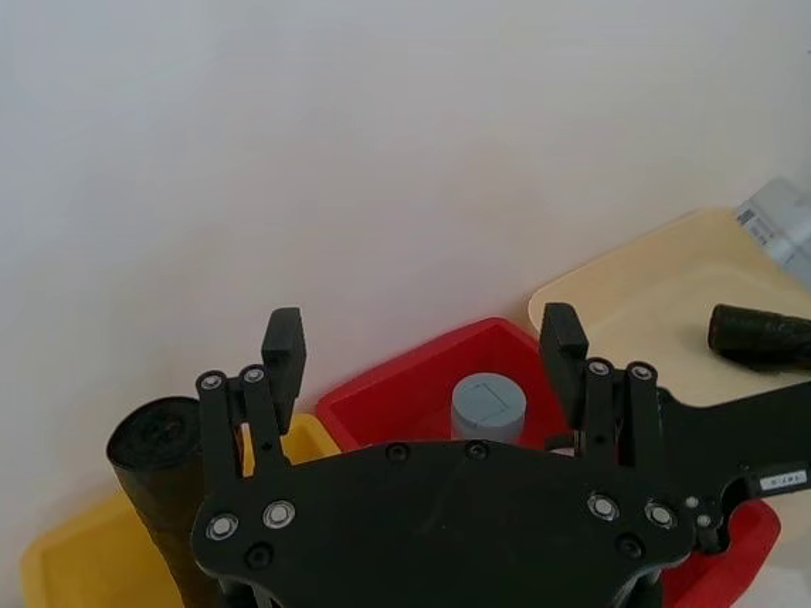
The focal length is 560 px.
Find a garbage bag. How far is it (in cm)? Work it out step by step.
Location: (777, 339)
Endpoints: (780, 368), (789, 315)
Span in the image = √((789 - 780)² + (368 - 315)²) = 54 px
True span ≈ 4.8 cm
Distance from the camera = focal length × true span / span in the image = 560 × 4.8 / 54 = 49.8 cm
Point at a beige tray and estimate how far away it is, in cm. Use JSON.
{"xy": [635, 284], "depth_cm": 56.1}
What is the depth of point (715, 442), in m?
0.24
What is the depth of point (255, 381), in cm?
15.1
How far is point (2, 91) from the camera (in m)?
0.24
